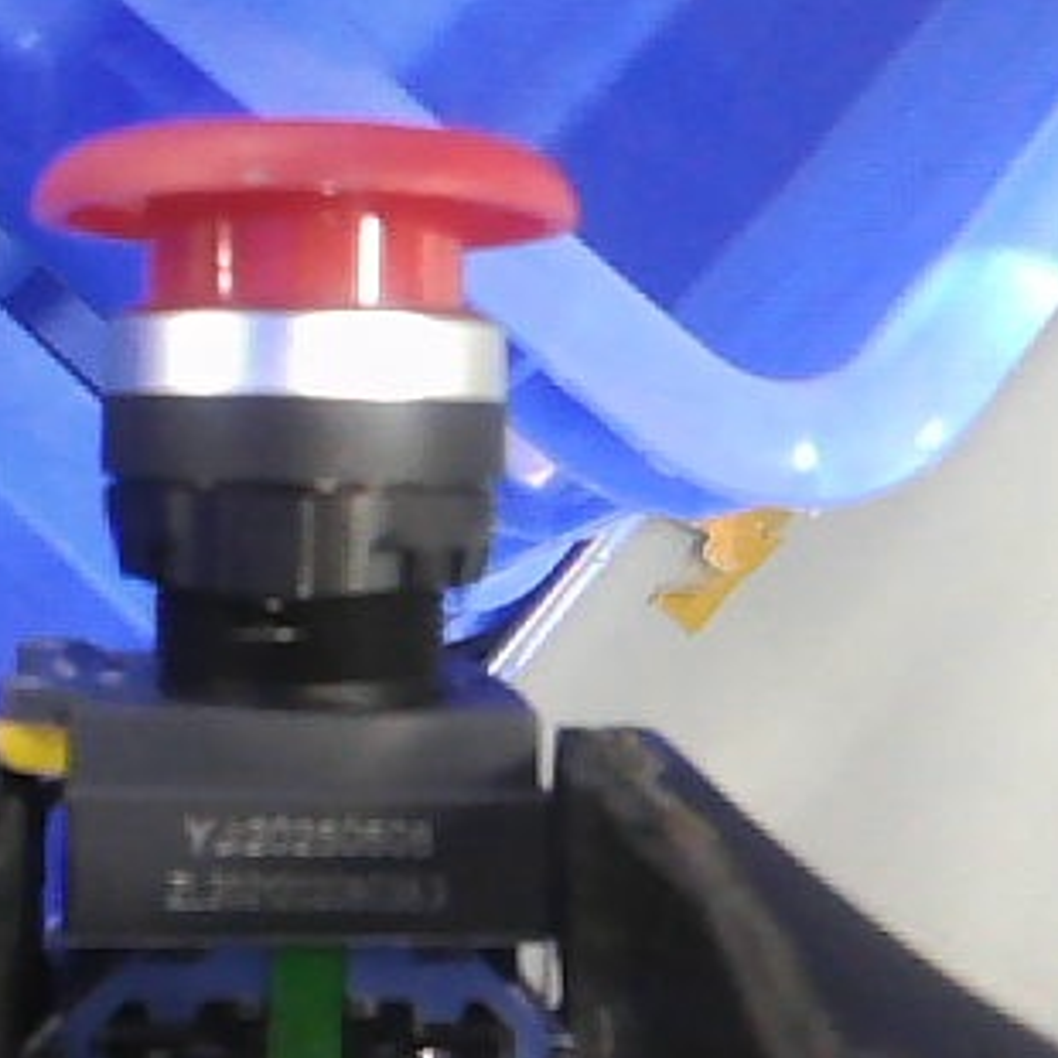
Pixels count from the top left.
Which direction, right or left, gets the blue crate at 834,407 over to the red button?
Left
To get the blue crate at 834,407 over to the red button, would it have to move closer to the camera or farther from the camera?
Closer
